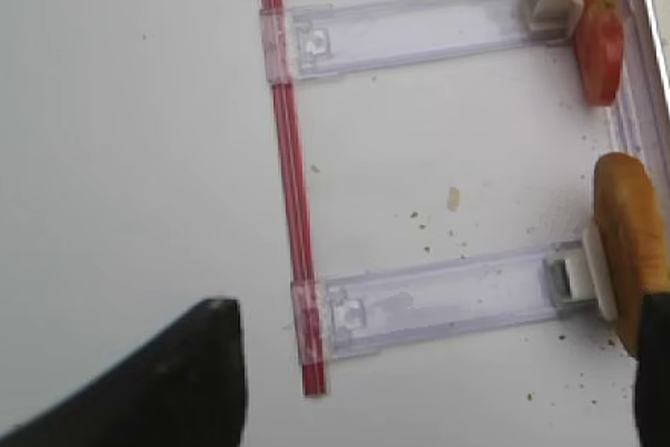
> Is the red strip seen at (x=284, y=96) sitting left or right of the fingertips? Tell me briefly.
Left, judging by the image.
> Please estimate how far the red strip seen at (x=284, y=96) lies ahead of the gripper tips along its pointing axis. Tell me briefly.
Looks like 262 millimetres.
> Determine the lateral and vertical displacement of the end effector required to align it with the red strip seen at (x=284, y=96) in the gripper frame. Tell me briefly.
Shift 75 millimetres left and 30 millimetres down.
